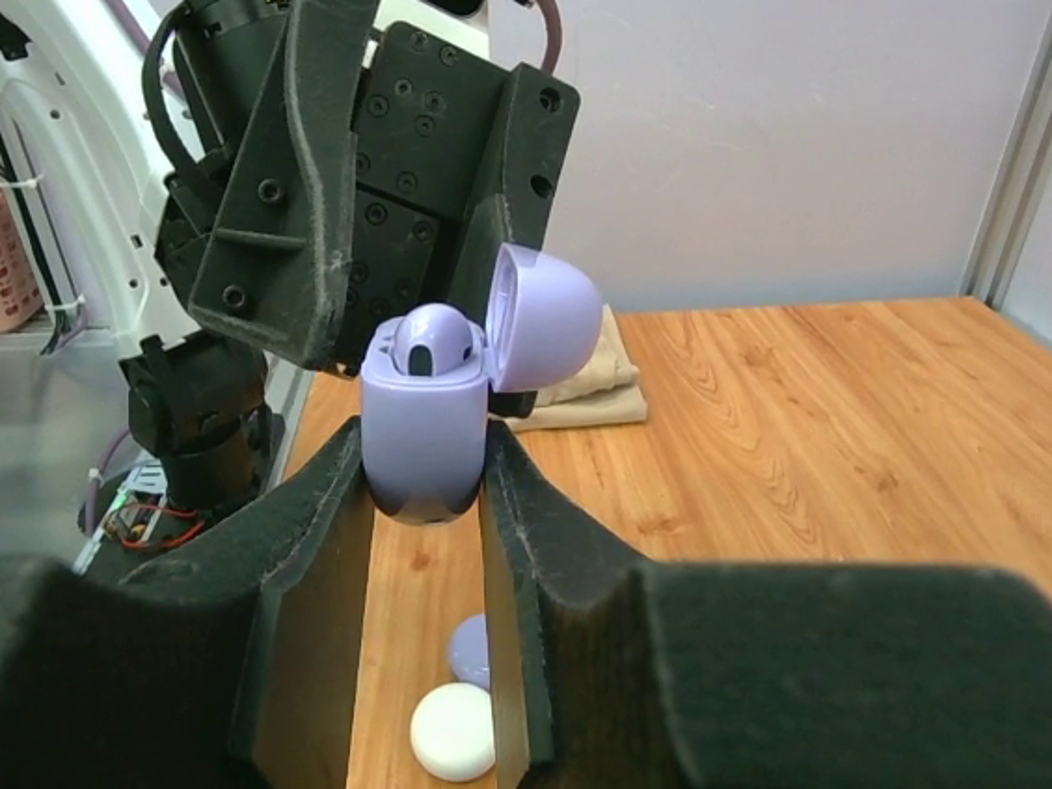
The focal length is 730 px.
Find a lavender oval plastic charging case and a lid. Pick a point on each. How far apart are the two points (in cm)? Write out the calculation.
Lavender oval plastic charging case: at (434, 365), depth ≈ 11.1 cm
Lid: at (546, 307), depth ≈ 11.2 cm
Difference across the image ≈ 1.9 cm
Depth difference = 11.2 − 11.1 = 0.1 cm
Total distance = √(difference across the image² + depth difference²) = √(1.9² + 0.1²) = 1.9 cm
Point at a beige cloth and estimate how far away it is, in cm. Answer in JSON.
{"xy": [604, 393], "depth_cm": 63.4}
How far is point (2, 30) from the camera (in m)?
0.399
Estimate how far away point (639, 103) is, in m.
0.714
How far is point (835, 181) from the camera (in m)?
0.754
